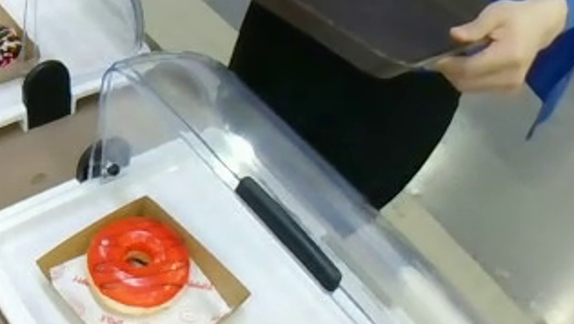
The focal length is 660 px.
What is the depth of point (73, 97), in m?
0.697
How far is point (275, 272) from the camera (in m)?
0.620
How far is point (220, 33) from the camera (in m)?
2.384
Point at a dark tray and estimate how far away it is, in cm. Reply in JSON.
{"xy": [373, 2], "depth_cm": 60.6}
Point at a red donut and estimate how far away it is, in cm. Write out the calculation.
Pixel: (138, 261)
Edge pixels: (90, 269), (189, 260)
Apparent size = √((189 − 90)² + (269 − 260)²) = 99 px
Actual size ≈ 8.7 cm
Distance from the camera = focal length × actual size / apparent size = 660 × 8.7 / 99 = 58.0 cm
